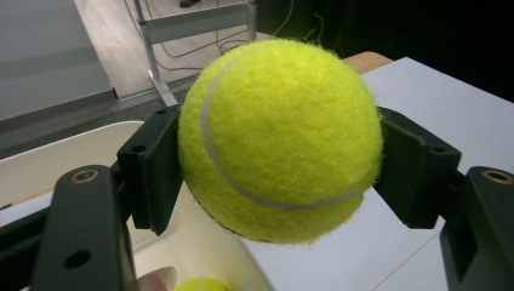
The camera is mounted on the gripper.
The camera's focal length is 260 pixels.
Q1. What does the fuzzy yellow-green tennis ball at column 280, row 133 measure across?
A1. 6.9 centimetres.

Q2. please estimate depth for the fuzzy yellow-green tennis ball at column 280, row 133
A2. 7.7 centimetres.

